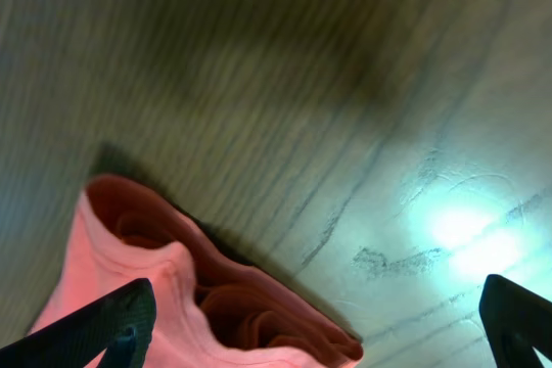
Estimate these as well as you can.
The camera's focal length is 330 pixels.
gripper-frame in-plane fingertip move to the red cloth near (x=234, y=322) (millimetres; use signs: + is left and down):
(+40, +61)
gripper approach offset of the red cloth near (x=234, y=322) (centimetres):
5
